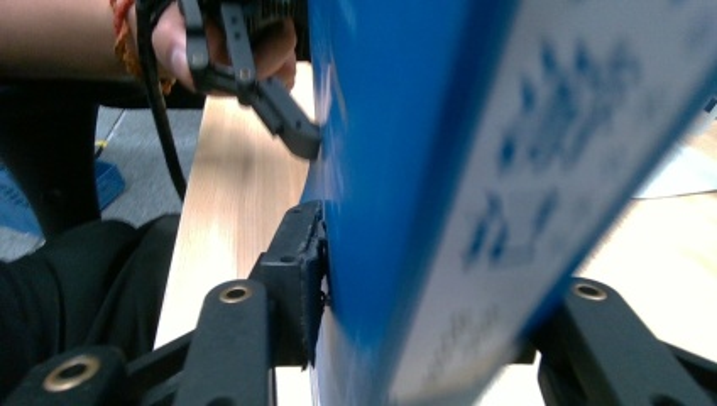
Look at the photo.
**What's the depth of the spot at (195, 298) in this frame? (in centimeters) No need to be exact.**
About 21 cm

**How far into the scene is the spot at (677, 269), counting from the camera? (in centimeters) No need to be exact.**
About 25 cm

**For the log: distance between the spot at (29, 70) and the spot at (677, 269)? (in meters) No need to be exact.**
About 0.52 m

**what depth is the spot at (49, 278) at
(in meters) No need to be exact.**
About 0.28 m

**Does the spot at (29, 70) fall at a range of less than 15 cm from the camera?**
No

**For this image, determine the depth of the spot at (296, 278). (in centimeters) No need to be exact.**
About 8 cm

